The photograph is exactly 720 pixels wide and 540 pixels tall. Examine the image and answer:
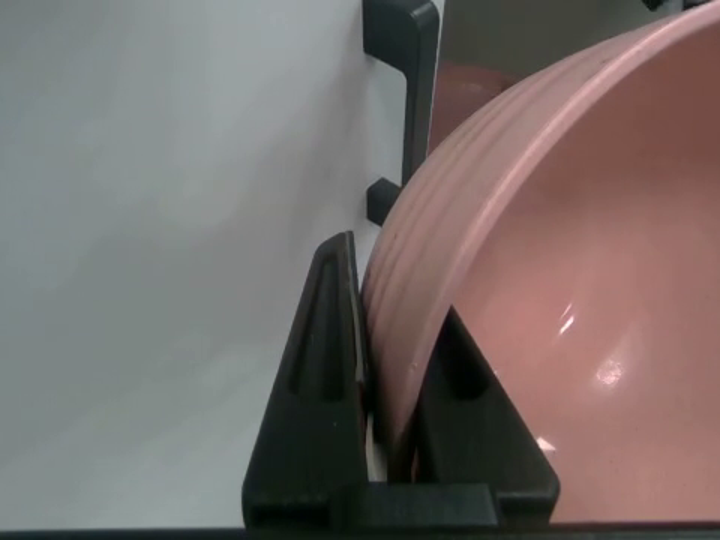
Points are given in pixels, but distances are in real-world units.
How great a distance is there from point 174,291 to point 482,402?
4.14 inches

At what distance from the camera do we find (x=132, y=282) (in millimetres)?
131

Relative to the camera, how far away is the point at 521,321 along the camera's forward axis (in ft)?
0.510

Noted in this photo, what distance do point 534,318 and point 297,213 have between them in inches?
3.35

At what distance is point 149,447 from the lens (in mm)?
189

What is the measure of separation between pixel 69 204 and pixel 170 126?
0.028m

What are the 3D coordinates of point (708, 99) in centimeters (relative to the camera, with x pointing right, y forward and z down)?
(7.8, 11.5, -3.8)

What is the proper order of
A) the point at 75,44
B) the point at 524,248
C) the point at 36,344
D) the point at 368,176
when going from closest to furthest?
the point at 75,44
the point at 36,344
the point at 524,248
the point at 368,176

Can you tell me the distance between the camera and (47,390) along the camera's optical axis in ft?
0.426

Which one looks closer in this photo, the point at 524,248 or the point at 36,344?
the point at 36,344

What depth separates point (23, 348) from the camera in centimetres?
11.6

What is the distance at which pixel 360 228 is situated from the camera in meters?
0.218

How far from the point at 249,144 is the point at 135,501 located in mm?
167

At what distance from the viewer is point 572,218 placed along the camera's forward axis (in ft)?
0.484

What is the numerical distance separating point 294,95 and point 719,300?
136 mm

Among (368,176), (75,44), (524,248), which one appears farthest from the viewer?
(368,176)

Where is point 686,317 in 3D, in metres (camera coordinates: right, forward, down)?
(0.098, 0.153, 0.014)

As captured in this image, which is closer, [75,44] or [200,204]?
[75,44]

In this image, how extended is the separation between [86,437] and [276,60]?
131mm

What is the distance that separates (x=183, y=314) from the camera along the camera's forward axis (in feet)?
0.514

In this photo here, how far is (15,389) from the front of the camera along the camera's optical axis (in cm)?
12.1

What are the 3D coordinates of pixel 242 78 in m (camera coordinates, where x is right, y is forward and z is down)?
(-0.029, 0.120, -0.047)

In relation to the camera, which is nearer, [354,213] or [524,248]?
[524,248]
